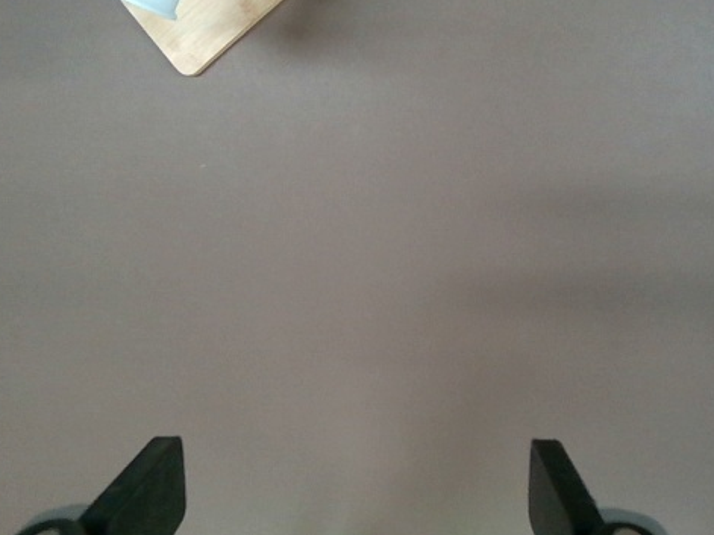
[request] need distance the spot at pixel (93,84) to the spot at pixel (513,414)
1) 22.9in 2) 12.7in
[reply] 1
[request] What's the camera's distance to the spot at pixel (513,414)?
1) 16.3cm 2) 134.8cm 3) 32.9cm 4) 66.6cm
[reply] 4
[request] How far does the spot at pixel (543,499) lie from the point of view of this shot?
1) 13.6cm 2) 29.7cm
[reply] 1
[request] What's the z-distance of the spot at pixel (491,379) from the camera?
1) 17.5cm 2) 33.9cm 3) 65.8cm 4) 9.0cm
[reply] 3
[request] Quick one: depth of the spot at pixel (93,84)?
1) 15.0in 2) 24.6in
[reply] 2
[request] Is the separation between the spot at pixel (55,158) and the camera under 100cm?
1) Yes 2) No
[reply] 1
